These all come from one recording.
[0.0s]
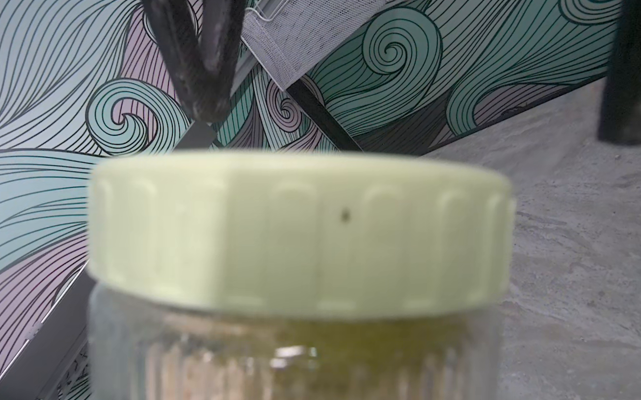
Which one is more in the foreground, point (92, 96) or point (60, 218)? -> Point (60, 218)
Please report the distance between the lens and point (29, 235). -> 16.5in
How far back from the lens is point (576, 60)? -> 24.2in
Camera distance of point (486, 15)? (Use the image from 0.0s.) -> 24.0in
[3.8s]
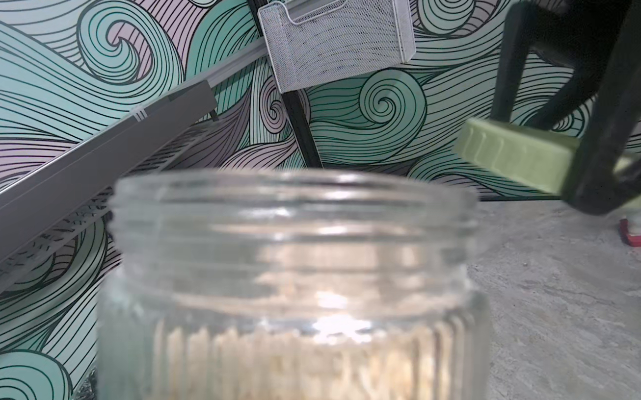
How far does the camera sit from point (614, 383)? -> 14.7in
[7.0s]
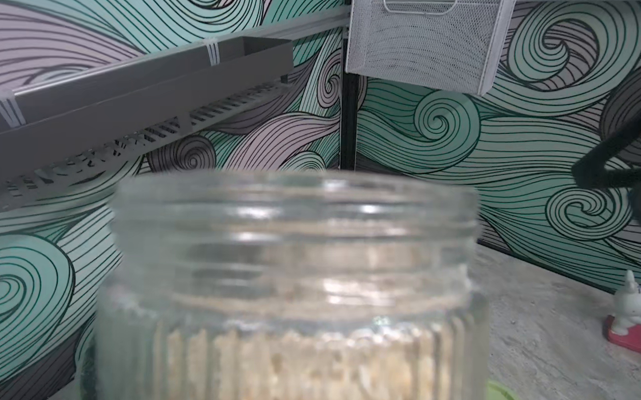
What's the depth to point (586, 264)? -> 27.6in
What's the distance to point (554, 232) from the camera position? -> 28.1in
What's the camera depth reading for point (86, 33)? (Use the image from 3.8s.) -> 18.4in
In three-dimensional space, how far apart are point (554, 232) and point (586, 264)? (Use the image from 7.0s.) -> 3.1in
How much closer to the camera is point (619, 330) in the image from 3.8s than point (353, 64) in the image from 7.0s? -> 11.8in
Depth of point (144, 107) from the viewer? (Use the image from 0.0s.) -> 22.6in
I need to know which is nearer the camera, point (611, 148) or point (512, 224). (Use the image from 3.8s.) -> Point (611, 148)
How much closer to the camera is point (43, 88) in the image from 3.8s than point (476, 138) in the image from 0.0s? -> 9.2in
